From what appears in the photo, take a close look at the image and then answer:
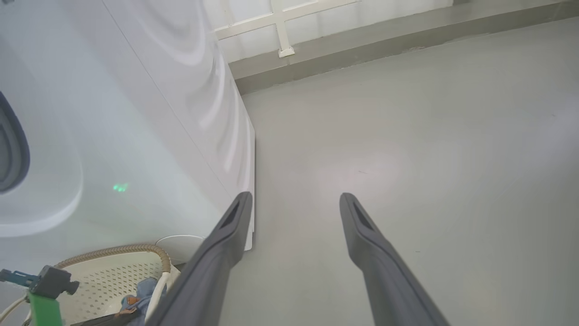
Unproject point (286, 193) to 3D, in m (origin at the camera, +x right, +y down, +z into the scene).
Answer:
(-0.003, 0.032, 0.581)

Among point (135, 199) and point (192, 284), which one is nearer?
point (192, 284)

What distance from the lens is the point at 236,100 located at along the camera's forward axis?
2.025ft

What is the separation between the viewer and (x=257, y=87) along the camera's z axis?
40.28 inches

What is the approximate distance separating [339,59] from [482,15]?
641 millimetres

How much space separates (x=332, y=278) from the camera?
0.414 m

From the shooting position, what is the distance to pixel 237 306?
1.367ft

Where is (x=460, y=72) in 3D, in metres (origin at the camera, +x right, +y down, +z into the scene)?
(0.626, -0.390, 0.769)

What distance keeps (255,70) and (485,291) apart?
3.480ft

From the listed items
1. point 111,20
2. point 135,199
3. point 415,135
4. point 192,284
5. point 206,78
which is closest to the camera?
point 192,284

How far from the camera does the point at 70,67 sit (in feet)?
0.604

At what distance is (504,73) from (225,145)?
94.9cm

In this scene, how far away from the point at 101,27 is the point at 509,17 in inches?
56.31

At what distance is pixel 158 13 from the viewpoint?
28.1 cm

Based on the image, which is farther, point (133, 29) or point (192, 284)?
point (133, 29)

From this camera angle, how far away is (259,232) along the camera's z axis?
51.5cm

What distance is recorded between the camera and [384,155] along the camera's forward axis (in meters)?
0.591

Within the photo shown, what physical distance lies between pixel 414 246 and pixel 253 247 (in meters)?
0.330

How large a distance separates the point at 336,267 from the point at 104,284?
1.558 feet

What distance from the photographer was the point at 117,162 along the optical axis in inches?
10.34

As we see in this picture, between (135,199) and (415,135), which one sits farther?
(415,135)

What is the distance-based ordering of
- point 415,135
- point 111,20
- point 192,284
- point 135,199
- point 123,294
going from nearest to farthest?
1. point 192,284
2. point 111,20
3. point 135,199
4. point 123,294
5. point 415,135

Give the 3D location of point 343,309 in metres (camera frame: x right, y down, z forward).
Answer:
(0.096, 0.220, 0.376)
